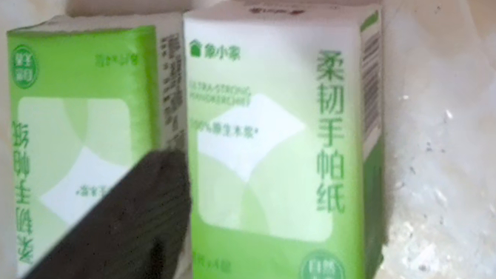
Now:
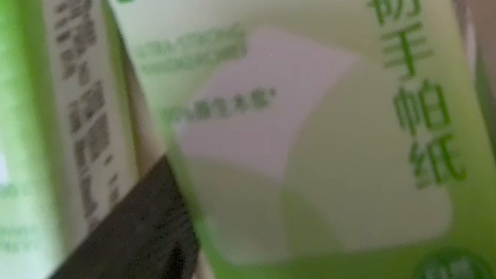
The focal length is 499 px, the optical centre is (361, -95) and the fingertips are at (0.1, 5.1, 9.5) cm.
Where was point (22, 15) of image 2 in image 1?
[148, 84]
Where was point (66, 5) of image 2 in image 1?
[169, 79]
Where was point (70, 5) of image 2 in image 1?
[171, 79]
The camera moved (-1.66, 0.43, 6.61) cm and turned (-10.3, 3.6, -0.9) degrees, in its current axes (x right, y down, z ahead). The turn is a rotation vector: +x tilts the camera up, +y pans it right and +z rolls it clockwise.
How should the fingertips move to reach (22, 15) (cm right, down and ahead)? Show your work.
In image 1: (148, 84)
Lens distortion: small
With the camera's turn undone = (148, 84) rotated by (10.3, -3.6, 0.9) degrees = (119, -12)
Shift in x = 119 − 22 = 97 px
Pixels from centre = 119 − 361 = -242 px
Depth = (focal length × move right − pixels from centre × move ahead) / shift = (499 × (-1.66) − (-242) × 6.61) / 97 = (-828.34 − (-1599.62)) / 97 = 771.28 / 97 = 8.0 cm
Right of the camera ≈ -5.4 cm
Down from the camera ≈ 1.6 cm
From the fingertips = (right, down, depth) − fingertips = (-5.4, 1.6, 8.0) − (0.1, 5.1, 9.5) = (-5.5, -3.5, -1.5) cm
Between the fingers? no
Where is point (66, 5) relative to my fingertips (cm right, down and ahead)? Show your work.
In image 1: (169, 79)
Lens distortion: small
With the camera's turn undone = (169, 79) rotated by (10.3, -3.6, 0.9) degrees = (140, -17)
Shift in x = 140 − 66 = 74 px
Pixels from centre = 140 − 361 = -221 px
Depth = (focal length × move right − pixels from centre × move ahead) / shift = (499 × (-1.66) − (-221) × 6.61) / 74 = (-828.34 − (-1460.81)) / 74 = 632.47 / 74 = 8.5 cm
Right of the camera = (x − centre x) × depth / focal length = (66 − 361) × 8.5 / 499 = -5.0 cm
Down from the camera = (y − centre y) × depth / focal length = (5 − (-95)) × 8.5 / 499 = 1.7 cm
From the fingertips = (right, down, depth) − fingertips = (-5.0, 1.7, 8.5) − (0.1, 5.1, 9.5) = (-5.1, -3.4, -1.0) cm
Between the fingers? no
